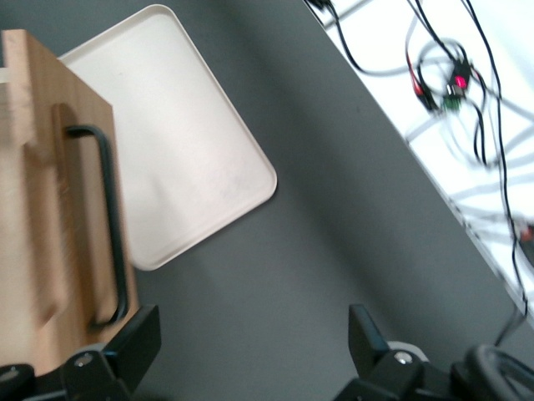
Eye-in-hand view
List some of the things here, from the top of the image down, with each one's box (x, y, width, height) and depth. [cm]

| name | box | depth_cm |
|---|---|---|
| beige tray | [61, 5, 215, 265] | 52.8 |
| wooden box | [0, 30, 138, 344] | 25.9 |

